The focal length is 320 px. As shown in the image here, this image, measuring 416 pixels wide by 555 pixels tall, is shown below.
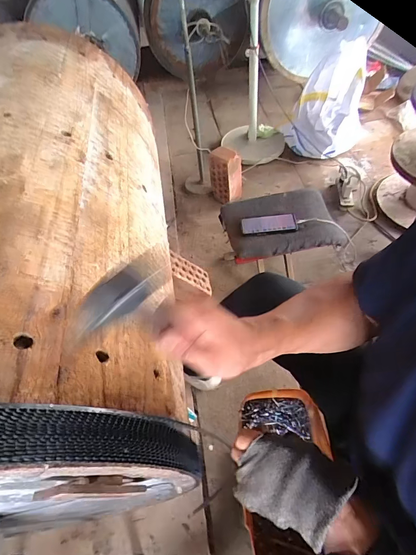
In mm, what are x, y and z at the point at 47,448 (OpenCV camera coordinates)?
(-138, 146, 276)

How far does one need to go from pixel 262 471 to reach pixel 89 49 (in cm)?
103.8

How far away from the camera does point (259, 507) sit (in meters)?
0.34

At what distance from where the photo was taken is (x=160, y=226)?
70.1 cm

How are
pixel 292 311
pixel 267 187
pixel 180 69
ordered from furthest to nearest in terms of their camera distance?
pixel 180 69, pixel 267 187, pixel 292 311

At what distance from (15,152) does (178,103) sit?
166.3 cm

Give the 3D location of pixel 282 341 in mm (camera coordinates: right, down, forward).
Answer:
(89, 76, 381)

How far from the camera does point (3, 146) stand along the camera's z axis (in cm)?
48.0

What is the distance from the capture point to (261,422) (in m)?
0.50

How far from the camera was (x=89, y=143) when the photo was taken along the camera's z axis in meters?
0.60

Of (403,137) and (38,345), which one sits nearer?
(38,345)

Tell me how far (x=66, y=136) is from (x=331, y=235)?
0.70 meters

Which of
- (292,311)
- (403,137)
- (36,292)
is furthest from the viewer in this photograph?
(403,137)

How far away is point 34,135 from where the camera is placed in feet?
1.73

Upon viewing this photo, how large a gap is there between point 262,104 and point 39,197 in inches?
70.17

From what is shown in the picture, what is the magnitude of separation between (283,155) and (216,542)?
1.51 m

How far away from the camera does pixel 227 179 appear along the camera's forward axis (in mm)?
1310

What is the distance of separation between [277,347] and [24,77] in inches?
28.05

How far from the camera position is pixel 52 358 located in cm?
32.5

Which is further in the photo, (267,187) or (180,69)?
(180,69)

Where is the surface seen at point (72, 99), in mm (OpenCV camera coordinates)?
(-275, -360, 652)

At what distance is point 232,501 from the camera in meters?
0.76

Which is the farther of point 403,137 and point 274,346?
point 403,137
